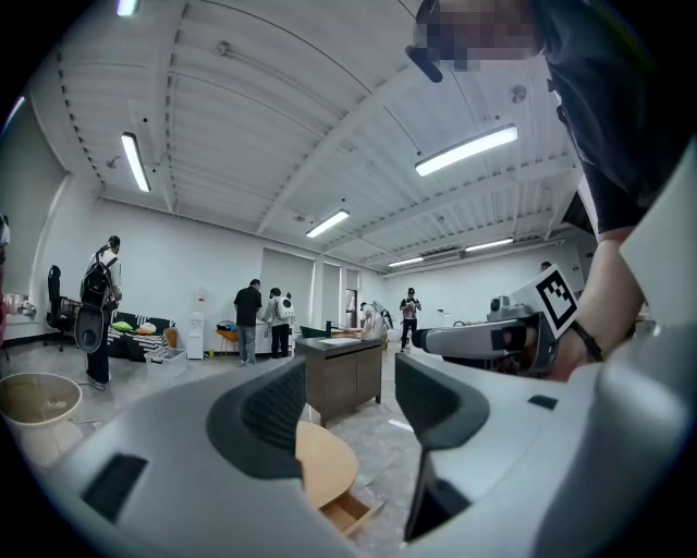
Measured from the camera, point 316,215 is 3.1 m away.
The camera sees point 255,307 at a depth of 2.5 m.
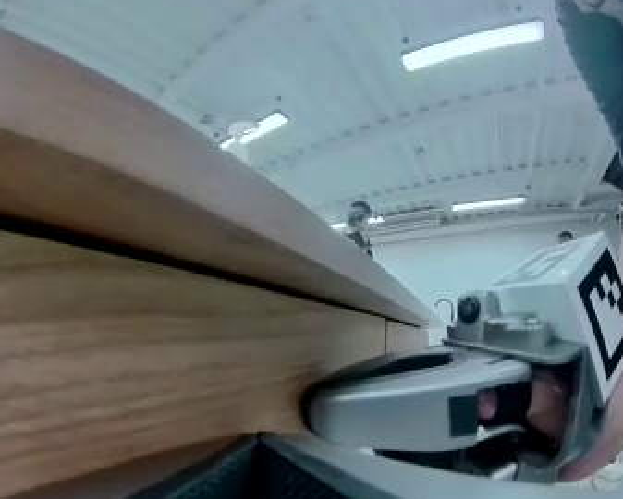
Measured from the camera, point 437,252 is 5.4 m away.
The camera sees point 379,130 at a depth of 3.4 m.
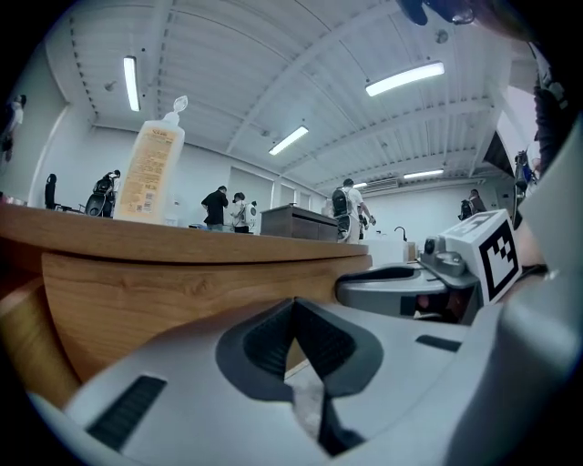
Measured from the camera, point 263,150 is 3.3 m away.
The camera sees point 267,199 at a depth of 4.3 m.
